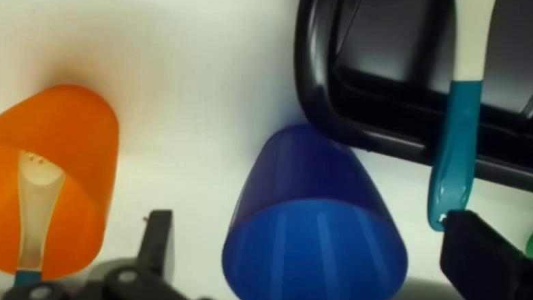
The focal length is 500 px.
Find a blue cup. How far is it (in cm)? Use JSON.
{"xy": [312, 216], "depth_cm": 27.8}
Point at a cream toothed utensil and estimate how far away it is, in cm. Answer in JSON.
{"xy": [470, 45], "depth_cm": 20.3}
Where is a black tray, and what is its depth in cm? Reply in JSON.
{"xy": [316, 93], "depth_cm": 22.2}
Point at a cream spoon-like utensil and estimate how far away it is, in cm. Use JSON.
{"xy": [35, 209], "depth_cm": 23.9}
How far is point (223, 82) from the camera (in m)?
0.255
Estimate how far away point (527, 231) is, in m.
0.286
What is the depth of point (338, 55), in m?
0.238
